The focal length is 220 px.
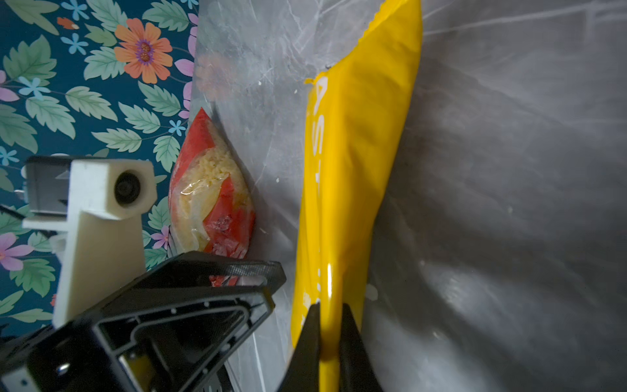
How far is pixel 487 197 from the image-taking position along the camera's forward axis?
0.292 feet

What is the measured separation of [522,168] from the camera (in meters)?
0.08

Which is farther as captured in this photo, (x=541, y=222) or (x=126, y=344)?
(x=126, y=344)

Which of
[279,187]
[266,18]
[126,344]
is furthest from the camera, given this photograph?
[266,18]

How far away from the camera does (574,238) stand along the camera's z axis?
0.236ft

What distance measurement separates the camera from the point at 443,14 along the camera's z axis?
0.10 meters

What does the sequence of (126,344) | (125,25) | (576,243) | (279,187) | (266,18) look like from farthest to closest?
(125,25) > (266,18) > (279,187) > (126,344) > (576,243)

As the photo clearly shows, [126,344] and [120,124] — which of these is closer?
[126,344]

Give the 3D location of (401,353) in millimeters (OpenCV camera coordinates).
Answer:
(37, 79, 112)

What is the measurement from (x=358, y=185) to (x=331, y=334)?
0.05m

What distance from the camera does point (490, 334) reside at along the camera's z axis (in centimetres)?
8.7

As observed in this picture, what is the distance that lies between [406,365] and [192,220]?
244mm

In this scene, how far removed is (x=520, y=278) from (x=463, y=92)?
73 millimetres

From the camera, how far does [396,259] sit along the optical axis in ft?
0.38

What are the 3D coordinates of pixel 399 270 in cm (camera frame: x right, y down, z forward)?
(3.7, 4.0, 11.5)

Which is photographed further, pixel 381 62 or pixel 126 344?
pixel 126 344

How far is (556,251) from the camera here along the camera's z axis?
0.245 ft

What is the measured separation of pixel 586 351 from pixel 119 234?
8.83 inches

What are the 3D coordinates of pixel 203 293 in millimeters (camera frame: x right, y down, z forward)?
(-66, 52, 117)

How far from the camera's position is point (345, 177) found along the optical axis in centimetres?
7.5

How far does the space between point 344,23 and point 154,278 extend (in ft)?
0.66

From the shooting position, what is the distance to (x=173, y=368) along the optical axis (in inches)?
4.65

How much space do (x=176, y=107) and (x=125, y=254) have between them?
18.18 inches
